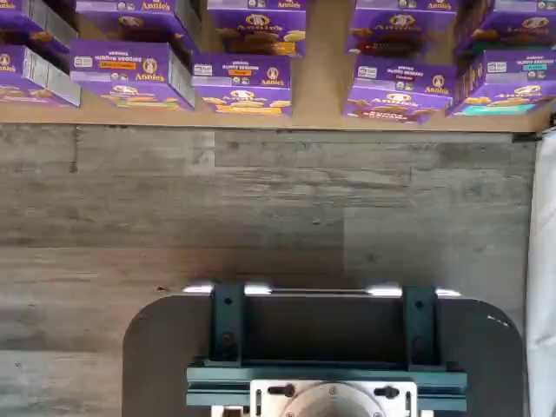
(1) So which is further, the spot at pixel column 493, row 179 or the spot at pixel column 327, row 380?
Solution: The spot at pixel column 493, row 179.
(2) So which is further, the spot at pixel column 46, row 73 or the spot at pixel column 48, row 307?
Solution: The spot at pixel column 48, row 307.
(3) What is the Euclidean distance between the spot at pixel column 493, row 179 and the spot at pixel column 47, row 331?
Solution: 89 cm.
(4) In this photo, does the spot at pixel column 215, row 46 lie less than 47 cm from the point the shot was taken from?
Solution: No.
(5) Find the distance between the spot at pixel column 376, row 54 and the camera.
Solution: 90 cm.
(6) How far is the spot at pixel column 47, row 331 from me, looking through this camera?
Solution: 101 cm.
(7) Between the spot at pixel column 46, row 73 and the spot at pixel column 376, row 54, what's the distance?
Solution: 53 cm.
